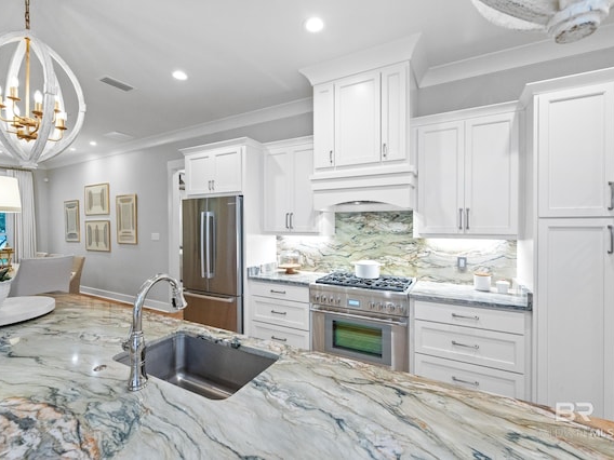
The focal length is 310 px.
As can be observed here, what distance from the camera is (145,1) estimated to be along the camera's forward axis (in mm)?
1887

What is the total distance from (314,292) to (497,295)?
1.39 m

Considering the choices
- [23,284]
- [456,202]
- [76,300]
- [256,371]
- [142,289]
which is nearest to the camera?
[142,289]

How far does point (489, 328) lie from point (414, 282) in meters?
0.72

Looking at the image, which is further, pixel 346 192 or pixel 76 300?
pixel 346 192

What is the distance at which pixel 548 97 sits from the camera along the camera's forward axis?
1987mm

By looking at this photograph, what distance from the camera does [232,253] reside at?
307 centimetres

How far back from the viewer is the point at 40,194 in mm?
6471

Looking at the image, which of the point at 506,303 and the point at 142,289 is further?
the point at 506,303

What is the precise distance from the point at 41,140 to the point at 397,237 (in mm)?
2719

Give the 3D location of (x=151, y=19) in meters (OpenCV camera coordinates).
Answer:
(-1.05, -1.41, 2.06)

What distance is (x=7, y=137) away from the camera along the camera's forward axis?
1594 mm

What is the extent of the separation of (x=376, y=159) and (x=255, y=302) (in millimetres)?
1775

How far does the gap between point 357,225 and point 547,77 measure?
1888 mm

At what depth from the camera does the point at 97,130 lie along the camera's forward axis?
14.3 feet

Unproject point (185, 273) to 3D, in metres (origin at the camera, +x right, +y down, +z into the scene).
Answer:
(-1.34, 0.48, 3.37)

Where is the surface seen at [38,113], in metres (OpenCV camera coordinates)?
(-1.56, -0.67, 1.75)

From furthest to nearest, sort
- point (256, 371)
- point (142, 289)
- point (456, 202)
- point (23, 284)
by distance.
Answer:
point (23, 284)
point (456, 202)
point (256, 371)
point (142, 289)

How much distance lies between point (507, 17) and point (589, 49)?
2125mm

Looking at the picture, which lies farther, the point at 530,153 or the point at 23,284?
the point at 23,284

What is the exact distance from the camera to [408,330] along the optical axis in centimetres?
238

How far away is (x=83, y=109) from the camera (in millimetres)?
1853

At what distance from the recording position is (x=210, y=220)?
319cm
